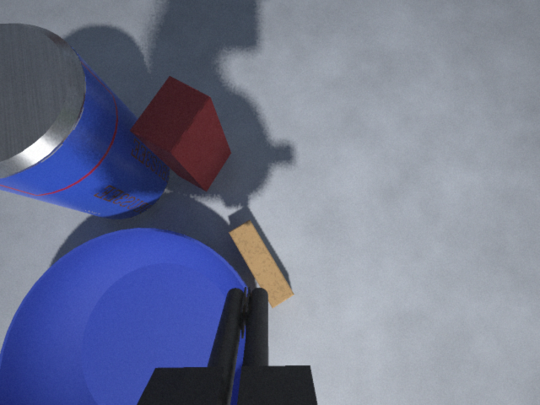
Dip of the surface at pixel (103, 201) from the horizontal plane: 90 degrees
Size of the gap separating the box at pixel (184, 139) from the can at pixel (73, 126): 6 mm
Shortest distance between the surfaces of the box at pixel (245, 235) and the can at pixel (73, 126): 62 mm
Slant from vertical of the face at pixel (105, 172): 0 degrees
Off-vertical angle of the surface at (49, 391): 33 degrees
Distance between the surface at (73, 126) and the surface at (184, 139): 48 mm
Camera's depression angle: 78 degrees
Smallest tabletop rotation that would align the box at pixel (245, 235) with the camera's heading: 29 degrees
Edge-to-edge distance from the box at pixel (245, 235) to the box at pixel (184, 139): 39 mm
